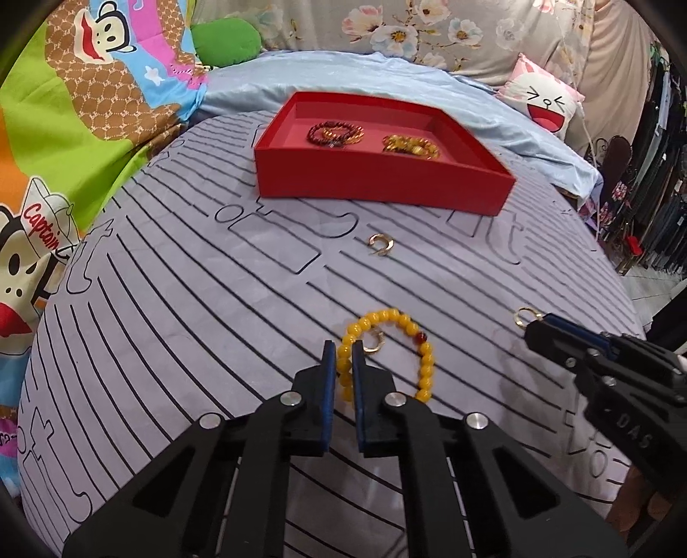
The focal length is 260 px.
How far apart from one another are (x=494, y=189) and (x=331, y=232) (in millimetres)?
162

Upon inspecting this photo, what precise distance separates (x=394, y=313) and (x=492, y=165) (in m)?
0.21

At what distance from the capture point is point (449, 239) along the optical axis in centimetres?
21.3

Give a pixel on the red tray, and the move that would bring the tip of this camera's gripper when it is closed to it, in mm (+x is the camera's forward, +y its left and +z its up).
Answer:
(378, 180), offset (81, -30, 119)

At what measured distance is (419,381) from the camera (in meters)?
0.14

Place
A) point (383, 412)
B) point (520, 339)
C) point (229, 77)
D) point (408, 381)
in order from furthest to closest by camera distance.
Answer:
point (229, 77)
point (520, 339)
point (408, 381)
point (383, 412)

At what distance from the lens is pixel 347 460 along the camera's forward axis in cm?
10.8

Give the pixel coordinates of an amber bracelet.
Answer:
[410, 147]

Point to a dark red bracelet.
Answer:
(335, 134)

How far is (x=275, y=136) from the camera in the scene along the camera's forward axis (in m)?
0.24

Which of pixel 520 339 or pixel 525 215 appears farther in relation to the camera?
pixel 525 215

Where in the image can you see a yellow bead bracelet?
(423,360)

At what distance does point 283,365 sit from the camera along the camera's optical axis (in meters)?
0.14

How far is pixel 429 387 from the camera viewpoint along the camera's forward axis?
0.435 feet

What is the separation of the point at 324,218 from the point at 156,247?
0.475 ft

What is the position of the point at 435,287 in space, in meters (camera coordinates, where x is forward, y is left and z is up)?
(0.180, -0.066, -0.006)

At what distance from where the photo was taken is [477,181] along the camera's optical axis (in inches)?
8.14

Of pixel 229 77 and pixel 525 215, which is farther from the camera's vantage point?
pixel 229 77

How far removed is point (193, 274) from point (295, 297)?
3.09 inches

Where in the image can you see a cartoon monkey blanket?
[64, 128]

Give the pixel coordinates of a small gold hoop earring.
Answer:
(373,343)

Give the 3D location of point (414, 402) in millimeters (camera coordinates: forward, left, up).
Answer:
(72, -22, -37)

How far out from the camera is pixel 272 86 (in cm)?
41.4
